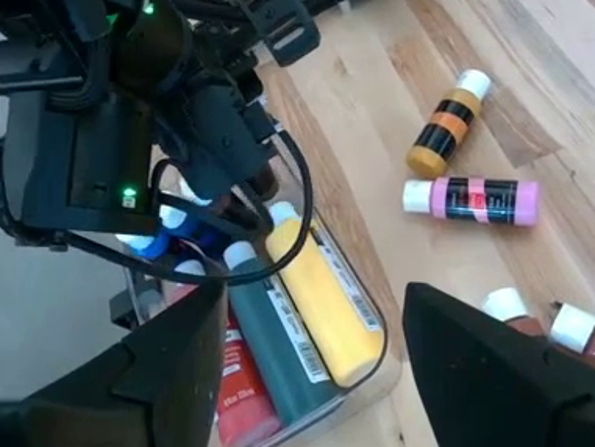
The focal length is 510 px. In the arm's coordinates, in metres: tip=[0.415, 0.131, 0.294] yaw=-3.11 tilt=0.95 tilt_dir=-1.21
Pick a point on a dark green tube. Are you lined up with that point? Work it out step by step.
Dark green tube: at (272, 333)
Where the gripper would land if it went straight down: (466, 439)
Gap right in the image ≈ -0.123 m
Gap up in the image ≈ 0.076 m
Image right, in the arm's axes = (cos(yaw), sin(yaw)) = (cos(-3.11), sin(-3.11)) = (-1.000, -0.032)
Image up, in the arm's axes = (-sin(yaw), cos(yaw)) = (0.032, -1.000)
Move = gap right · image right + gap up · image up = -0.123 · (-1.000, -0.032) + 0.076 · (0.032, -1.000) = (0.125, -0.072) m
Target = tip + move = (0.415, 0.131) + (0.125, -0.072) = (0.540, 0.059) m
Distance to move = √(0.125² + (-0.072)²) = 0.144 m
Lined up (within 0.02 m)? 0.144 ≥ 0.02, so no
